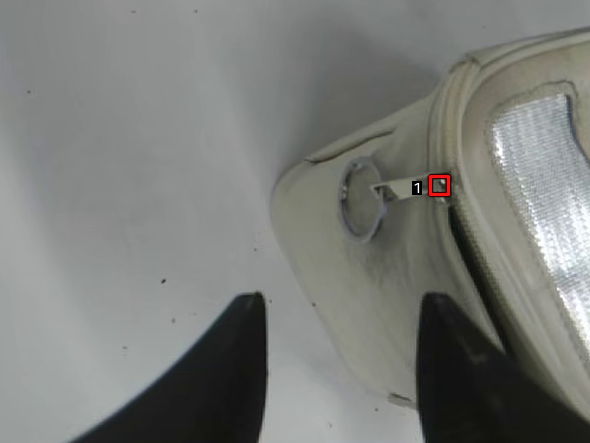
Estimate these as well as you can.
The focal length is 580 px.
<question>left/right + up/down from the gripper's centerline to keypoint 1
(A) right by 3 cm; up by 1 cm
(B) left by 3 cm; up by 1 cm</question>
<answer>(A)</answer>
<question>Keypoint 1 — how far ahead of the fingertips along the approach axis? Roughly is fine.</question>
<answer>6 cm</answer>
